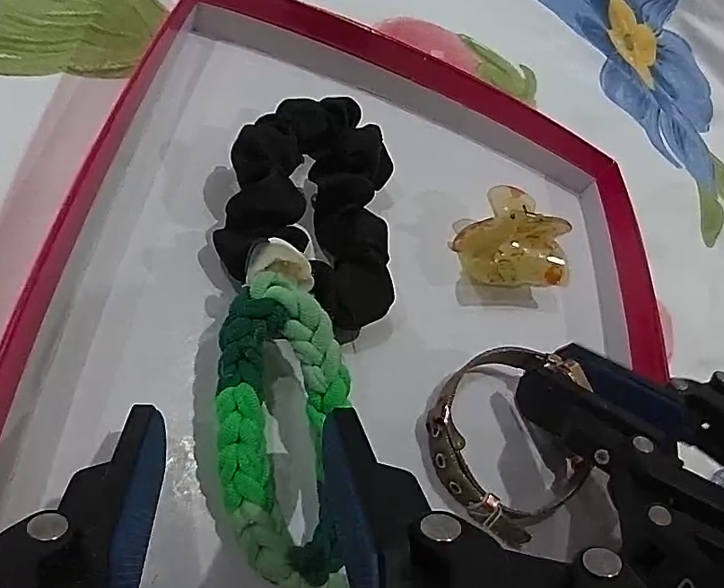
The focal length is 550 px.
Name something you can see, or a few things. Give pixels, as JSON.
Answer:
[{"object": "green braided bracelet", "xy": [276, 438]}]

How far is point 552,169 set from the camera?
259mm

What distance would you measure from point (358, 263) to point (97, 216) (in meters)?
0.08

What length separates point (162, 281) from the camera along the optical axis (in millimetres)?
145

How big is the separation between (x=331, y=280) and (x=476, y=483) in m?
0.08

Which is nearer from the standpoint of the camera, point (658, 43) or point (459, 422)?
point (459, 422)

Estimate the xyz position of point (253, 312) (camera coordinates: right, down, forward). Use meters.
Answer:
(-0.027, 0.005, 0.134)

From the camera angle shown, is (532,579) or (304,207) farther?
(304,207)

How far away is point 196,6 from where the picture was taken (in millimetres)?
189

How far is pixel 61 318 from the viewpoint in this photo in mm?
123

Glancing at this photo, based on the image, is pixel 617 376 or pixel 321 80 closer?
pixel 617 376

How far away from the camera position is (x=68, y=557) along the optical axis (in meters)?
0.07

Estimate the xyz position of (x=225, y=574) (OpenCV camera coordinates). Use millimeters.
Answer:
(-30, 69, 119)

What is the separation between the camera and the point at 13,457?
0.338 feet

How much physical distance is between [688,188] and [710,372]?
0.14 metres

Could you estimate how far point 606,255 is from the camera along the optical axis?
0.24 m

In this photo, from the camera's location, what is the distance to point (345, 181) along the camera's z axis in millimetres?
172

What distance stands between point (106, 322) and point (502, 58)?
237 millimetres
